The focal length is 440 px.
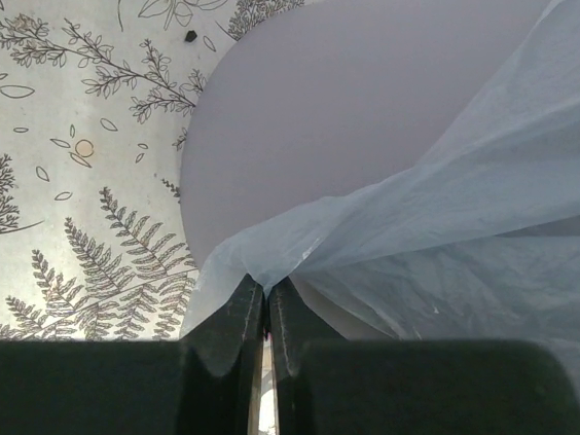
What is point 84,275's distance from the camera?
19.2 cm

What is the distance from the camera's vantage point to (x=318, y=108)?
0.17 m

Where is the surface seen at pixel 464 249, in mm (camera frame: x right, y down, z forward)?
(49, 9, 125)

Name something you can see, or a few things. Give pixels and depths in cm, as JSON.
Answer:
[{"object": "bag", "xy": [495, 181], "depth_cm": 12.1}]

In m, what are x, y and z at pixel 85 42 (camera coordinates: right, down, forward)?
(-0.081, -0.069, 0.171)

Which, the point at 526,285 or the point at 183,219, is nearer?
the point at 526,285

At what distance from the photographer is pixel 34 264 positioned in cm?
17.6

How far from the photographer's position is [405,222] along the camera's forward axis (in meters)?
0.13

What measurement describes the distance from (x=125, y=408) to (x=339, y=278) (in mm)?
104

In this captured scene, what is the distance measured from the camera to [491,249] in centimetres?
12.3

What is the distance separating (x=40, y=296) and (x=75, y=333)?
1.00 inches

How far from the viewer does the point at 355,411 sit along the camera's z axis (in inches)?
1.22

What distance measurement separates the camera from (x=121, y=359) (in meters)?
0.03

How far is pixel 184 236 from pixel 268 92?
3.34 inches

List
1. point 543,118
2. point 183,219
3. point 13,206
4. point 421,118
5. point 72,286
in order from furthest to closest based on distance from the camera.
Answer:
point 183,219 > point 72,286 > point 13,206 > point 421,118 > point 543,118

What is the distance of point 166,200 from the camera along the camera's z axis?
8.33 inches

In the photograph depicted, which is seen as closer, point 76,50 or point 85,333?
point 76,50

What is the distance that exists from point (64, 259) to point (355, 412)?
0.18 m
